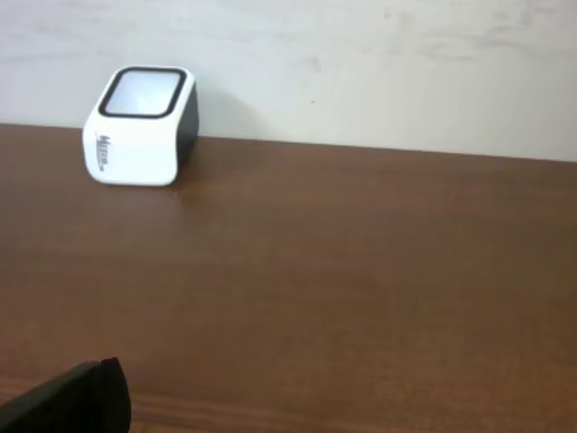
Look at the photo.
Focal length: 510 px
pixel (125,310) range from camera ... 15.0 inches
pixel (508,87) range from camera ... 21.7 inches
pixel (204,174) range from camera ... 22.2 inches
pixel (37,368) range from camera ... 13.2 inches
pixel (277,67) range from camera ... 23.4 inches
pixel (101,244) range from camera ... 17.8 inches
